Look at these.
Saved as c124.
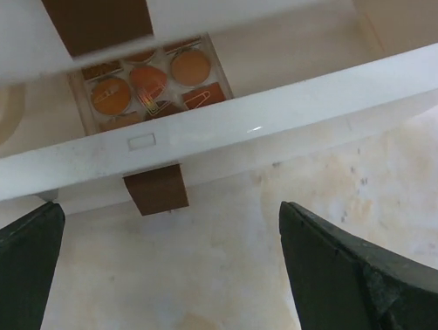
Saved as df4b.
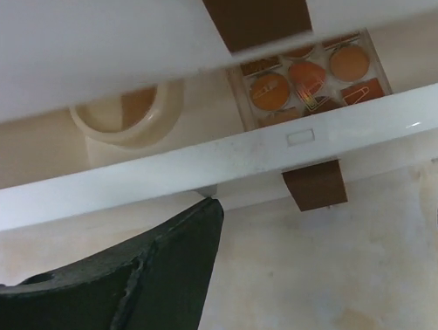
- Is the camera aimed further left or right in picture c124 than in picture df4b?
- Right
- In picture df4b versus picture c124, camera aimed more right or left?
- Left
